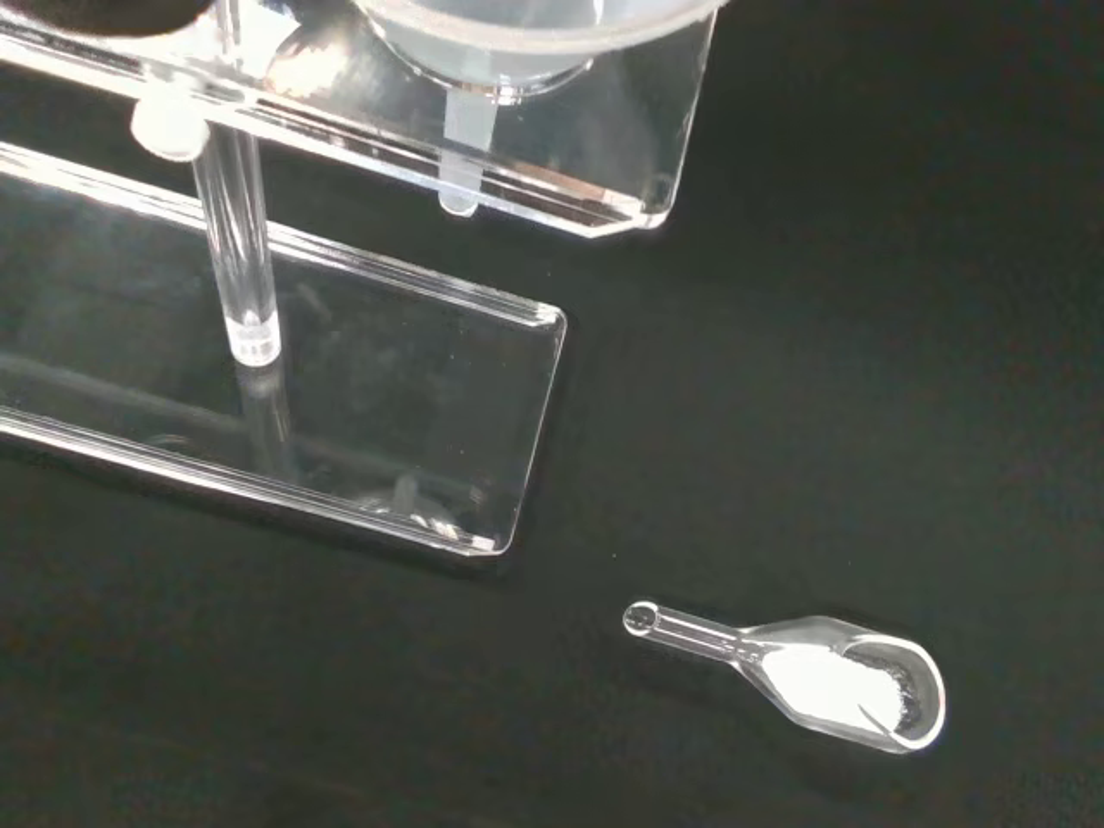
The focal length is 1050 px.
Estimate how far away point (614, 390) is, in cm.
37.7
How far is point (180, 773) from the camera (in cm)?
30.3
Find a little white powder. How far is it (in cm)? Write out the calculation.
Location: (825, 685)
Endpoints: (763, 668), (902, 703)
Apparent span = sqrt((902 - 763)**2 + (703 - 668)**2) = 143 px
Physical span ~ 4.7 cm
Distance from the camera = focal length * physical span / apparent span = 1050 * 4.7 / 143 = 34.5 cm
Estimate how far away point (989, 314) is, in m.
0.422
